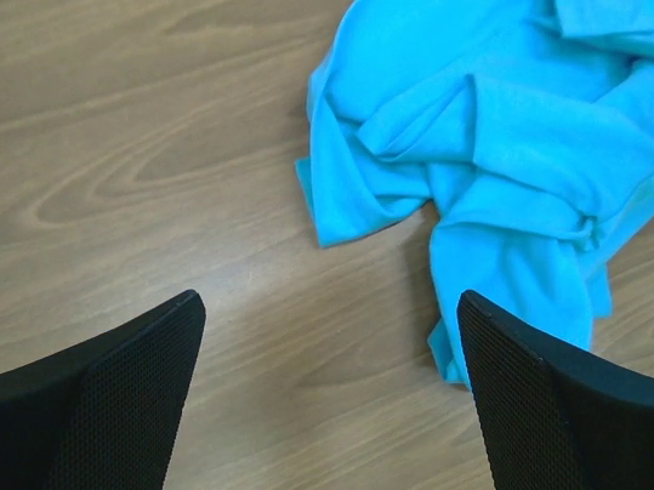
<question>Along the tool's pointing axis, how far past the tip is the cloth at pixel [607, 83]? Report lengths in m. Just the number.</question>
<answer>0.181</answer>
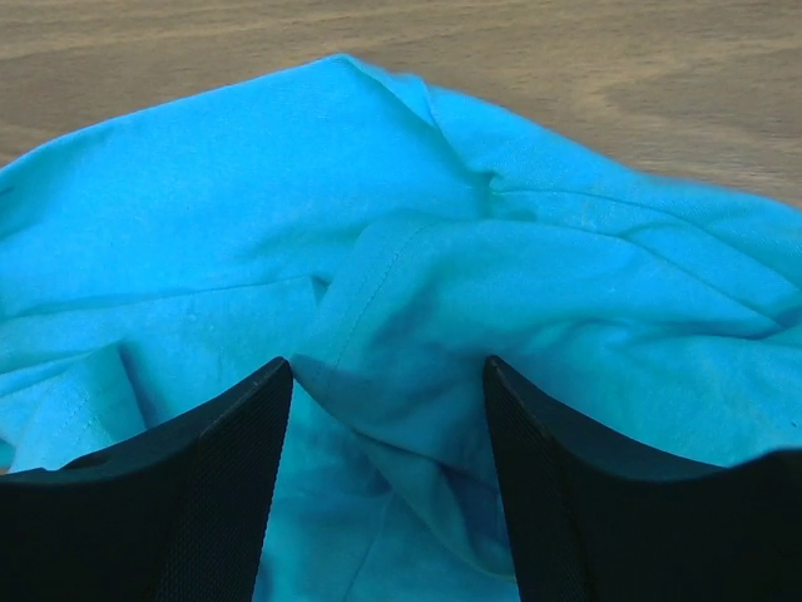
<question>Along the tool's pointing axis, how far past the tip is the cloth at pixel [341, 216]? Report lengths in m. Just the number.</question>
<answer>0.049</answer>
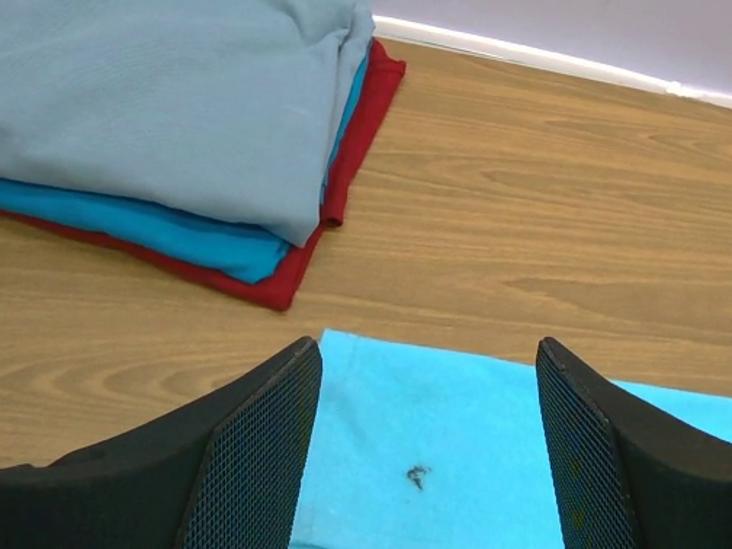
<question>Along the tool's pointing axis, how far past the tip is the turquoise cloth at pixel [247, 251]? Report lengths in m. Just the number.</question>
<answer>0.127</answer>
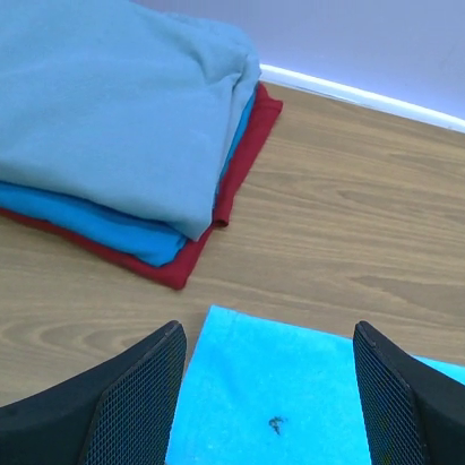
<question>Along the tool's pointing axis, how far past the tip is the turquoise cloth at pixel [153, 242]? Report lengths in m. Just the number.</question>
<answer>0.134</answer>
